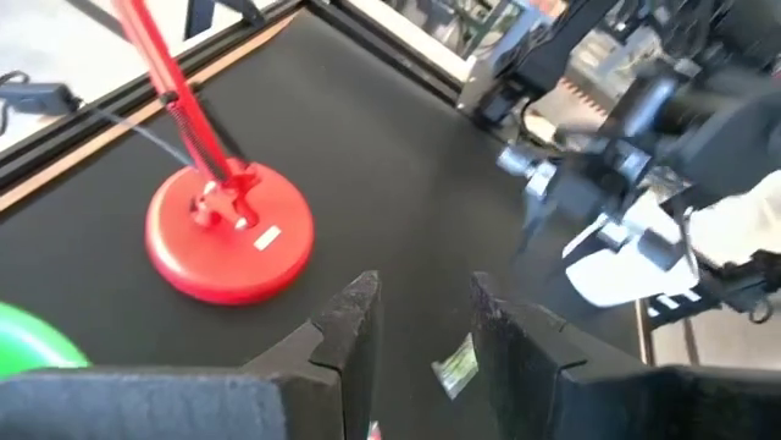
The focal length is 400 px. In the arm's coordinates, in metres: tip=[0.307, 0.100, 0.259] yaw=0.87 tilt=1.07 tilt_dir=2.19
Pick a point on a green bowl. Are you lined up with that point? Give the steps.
Green bowl: pixel (37, 347)
Where the gripper would land if lowered straight down: below the image
Error right in the image ~ -0.121 m
Error up in the image ~ 0.010 m
Image right, in the arm's axes = (cos(yaw), sin(yaw)) = (cos(0.87), sin(0.87)) = (0.645, 0.764)
Image up, in the arm's axes = (-sin(yaw), cos(yaw)) = (-0.764, 0.645)
Move = error right * image right + error up * image up = -0.121 * (0.645, 0.764) + 0.010 * (-0.764, 0.645) = (-0.086, -0.086) m
Goal = tip + move = (0.307, 0.100) + (-0.086, -0.086) = (0.221, 0.014) m
Length of the move = sqrt((-0.086)**2 + (-0.086)**2) = 0.122 m
Lined up (within 0.02 m)? 0.122 >= 0.02, so no
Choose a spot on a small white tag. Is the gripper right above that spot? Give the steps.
Small white tag: pixel (272, 232)
Where the gripper would land if lowered straight down: below the image
Error right in the image ~ -0.028 m
Error up in the image ~ 0.173 m
Image right, in the arm's axes = (cos(yaw), sin(yaw)) = (cos(0.87), sin(0.87)) = (0.645, 0.764)
Image up, in the arm's axes = (-sin(yaw), cos(yaw)) = (-0.764, 0.645)
Move = error right * image right + error up * image up = -0.028 * (0.645, 0.764) + 0.173 * (-0.764, 0.645) = (-0.150, 0.090) m
Goal = tip + move = (0.307, 0.100) + (-0.150, 0.090) = (0.157, 0.190) m
Length of the move = sqrt((-0.150)**2 + 0.090**2) = 0.175 m
Lined up (within 0.02 m)? 0.175 >= 0.02, so no
